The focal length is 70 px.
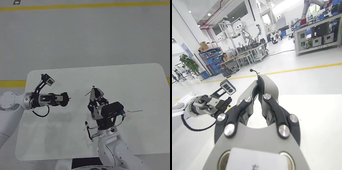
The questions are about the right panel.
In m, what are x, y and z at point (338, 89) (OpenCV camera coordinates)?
(1.283, 0.066, 1.130)

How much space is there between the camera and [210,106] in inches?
7.98

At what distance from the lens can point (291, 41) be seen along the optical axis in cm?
503.8

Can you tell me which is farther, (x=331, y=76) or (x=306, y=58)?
(x=306, y=58)

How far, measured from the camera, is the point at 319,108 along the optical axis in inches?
15.49

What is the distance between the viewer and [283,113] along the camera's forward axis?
0.07 meters

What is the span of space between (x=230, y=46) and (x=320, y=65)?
5465mm

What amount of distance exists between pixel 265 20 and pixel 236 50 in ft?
12.90

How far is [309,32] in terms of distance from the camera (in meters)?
2.65

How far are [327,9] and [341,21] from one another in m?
0.78

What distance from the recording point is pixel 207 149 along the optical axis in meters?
0.43

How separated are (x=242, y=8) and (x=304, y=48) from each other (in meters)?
5.88

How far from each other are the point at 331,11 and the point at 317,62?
184.4cm

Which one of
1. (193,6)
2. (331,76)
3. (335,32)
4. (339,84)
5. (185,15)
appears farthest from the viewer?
(193,6)

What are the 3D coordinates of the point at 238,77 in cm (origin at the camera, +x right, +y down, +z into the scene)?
(-81.7, -35.0, 318.5)

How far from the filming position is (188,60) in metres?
4.12

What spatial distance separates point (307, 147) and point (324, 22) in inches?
133.38

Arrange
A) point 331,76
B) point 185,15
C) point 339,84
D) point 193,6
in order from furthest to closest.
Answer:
point 193,6 → point 185,15 → point 331,76 → point 339,84

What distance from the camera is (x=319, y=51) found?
2.40 meters

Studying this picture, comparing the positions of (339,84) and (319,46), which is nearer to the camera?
(339,84)

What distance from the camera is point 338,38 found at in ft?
6.75

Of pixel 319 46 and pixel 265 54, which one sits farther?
pixel 265 54

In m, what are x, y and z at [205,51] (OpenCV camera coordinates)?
(-2.935, -1.927, 3.995)
